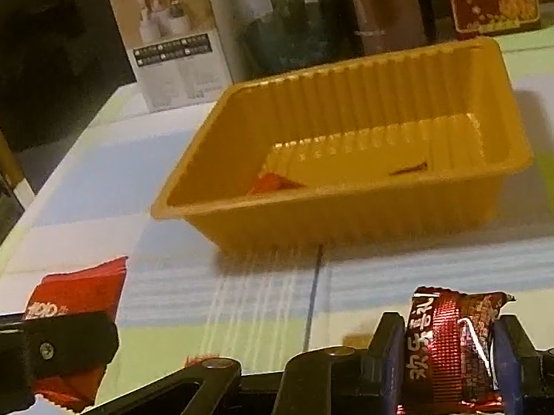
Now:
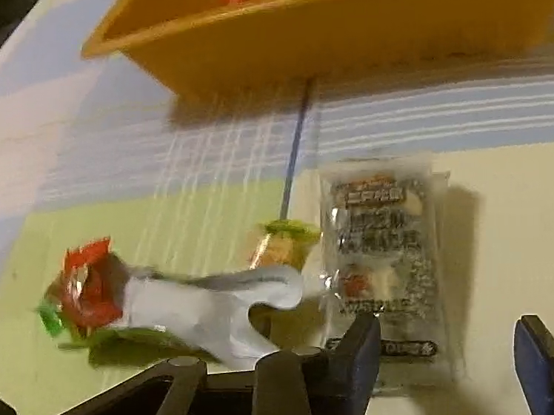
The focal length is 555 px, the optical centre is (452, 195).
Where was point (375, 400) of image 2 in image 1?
out of view
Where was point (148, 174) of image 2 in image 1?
[201, 308]
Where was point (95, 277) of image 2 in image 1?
hidden
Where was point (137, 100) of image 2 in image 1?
[185, 247]
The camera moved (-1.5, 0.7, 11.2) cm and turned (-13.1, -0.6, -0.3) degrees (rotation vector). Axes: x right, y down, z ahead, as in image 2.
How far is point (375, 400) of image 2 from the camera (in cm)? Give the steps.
In image 1: out of view, so can't triangulate
Depth ≈ 17.5 cm
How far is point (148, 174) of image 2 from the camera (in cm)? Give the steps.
In image 1: (201, 308)
Lens distortion: too large to triangulate
Depth ≈ 26.5 cm
